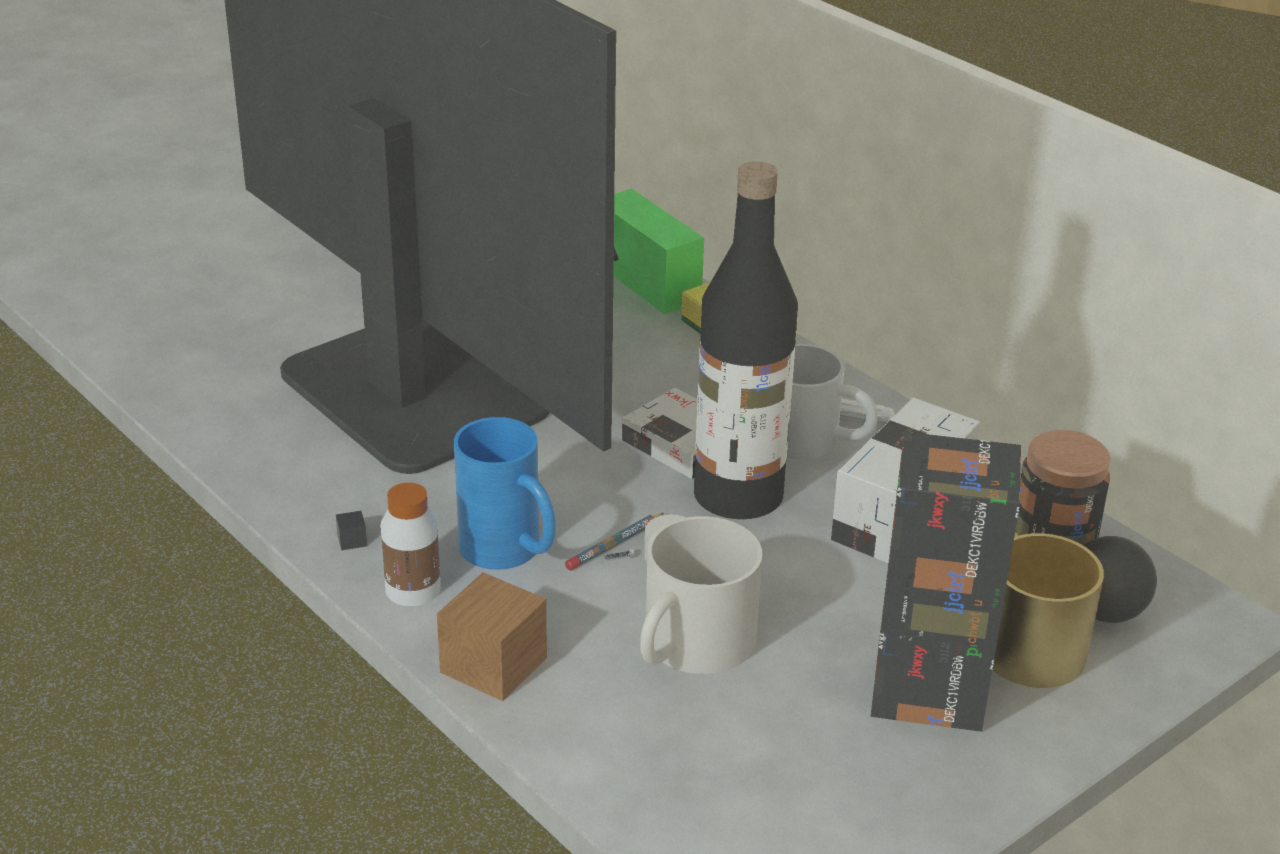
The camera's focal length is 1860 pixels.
### Which is the more distant of the cube seen at 351,530 and the box seen at 946,579?
The cube is further away.

### Find the depth of the bottle seen at 410,546.
Looks like 4.6 ft.

### What's the range from the camera to the spot at pixel 492,663?
Looks like 4.4 ft.

### What's the depth to the ball seen at 1123,578?
4.6 ft, roughly.

### Based on this photo, what's the distance between the spot at pixel 491,43 and the ball seen at 1123,578?
I get 2.0 ft.

### does the camera sit more than 10 ft from the spot at pixel 472,551
no

